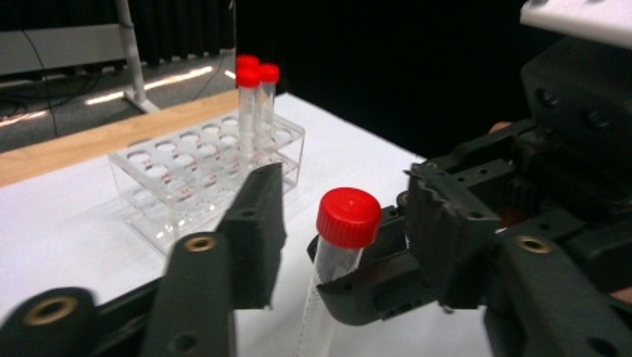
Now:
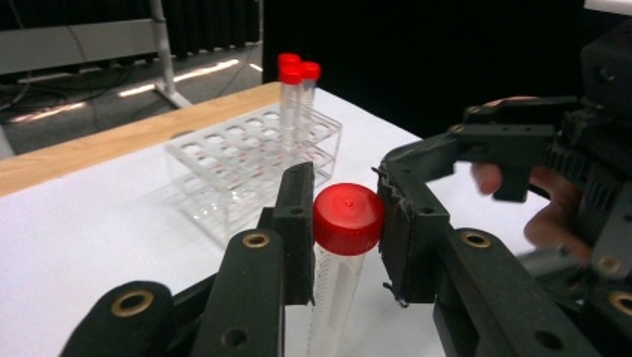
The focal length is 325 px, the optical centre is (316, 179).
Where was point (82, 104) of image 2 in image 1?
[44, 113]
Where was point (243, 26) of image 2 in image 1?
[217, 32]
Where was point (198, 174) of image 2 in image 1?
[143, 185]
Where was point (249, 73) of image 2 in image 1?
[223, 81]
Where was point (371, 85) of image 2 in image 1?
[345, 91]
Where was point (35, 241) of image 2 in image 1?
out of view
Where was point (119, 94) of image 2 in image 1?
[86, 102]
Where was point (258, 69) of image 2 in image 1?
[232, 76]
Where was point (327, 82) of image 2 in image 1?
[298, 87]
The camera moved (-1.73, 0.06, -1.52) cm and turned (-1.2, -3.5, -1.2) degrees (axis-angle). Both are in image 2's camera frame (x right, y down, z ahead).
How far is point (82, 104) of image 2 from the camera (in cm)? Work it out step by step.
Match in image 1: (44, 113)
Lens distortion: small
Corrected for the turn = (44, 113) rotated by (1.2, 3.5, 1.2) degrees = (76, 104)
Shift in x = 76 - 82 = -6 px, too small to triangulate
Depth: about 159.1 cm
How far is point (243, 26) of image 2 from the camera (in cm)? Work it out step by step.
Match in image 1: (217, 32)
Lens distortion: small
Corrected for the turn = (217, 32) rotated by (1.2, 3.5, 1.2) degrees = (241, 24)
Shift in x = 241 - 243 = -2 px, too small to triangulate
Depth: about 237.3 cm
